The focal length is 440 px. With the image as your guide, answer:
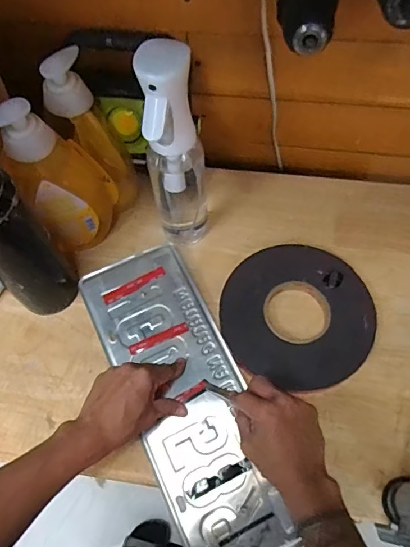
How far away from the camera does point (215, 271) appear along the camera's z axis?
592 millimetres

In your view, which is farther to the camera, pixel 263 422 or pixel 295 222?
pixel 295 222

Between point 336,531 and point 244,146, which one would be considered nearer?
point 336,531

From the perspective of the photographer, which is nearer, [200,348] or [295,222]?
[200,348]

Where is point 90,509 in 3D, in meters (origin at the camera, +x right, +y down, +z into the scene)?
(-0.316, 0.649, 1.202)

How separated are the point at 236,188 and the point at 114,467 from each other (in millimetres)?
412

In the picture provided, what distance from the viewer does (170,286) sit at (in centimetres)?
57.4

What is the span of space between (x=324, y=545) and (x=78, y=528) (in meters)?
1.039

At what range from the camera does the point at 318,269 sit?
575 mm

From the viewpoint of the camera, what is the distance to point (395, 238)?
2.016 ft

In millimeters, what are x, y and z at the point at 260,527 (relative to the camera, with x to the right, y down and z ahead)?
(58, 268, 460)

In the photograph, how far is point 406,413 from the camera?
1.668 feet

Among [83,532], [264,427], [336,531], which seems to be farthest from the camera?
[83,532]

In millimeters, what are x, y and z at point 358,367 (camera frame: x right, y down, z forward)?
(186, 114, 530)

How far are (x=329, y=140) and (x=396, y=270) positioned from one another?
223 mm

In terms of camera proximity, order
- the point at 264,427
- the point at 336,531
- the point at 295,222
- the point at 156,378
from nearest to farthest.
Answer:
the point at 336,531 < the point at 264,427 < the point at 156,378 < the point at 295,222

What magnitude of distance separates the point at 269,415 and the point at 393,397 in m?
0.186

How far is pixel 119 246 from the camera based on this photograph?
63.6cm

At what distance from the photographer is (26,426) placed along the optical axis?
517mm

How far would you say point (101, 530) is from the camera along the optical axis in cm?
118.5

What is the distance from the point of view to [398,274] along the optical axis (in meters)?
0.591

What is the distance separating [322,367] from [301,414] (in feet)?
0.380

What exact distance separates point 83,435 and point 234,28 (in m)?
0.492
